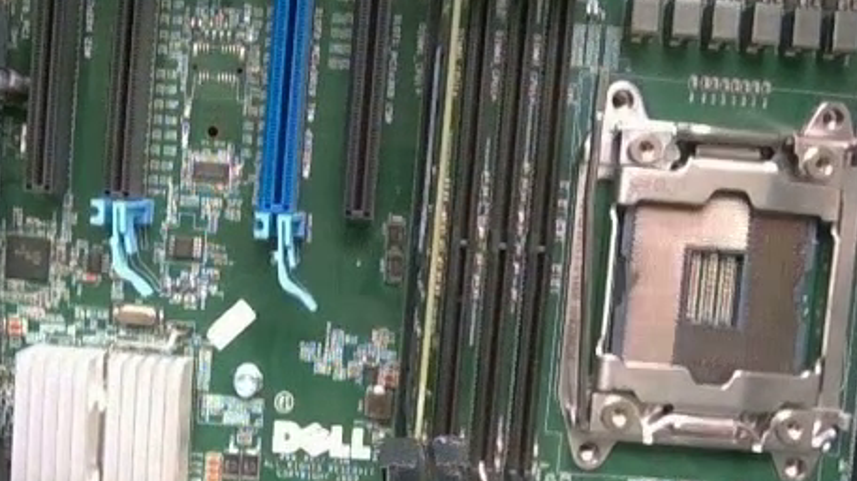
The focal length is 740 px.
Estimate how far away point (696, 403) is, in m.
0.194
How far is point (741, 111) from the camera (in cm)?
19.7
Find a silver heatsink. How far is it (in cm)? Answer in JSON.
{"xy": [100, 433], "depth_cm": 19.2}
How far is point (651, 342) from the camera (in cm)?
19.6
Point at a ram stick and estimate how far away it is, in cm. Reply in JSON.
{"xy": [436, 186], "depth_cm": 19.5}
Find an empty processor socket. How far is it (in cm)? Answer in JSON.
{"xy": [711, 282], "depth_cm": 19.5}
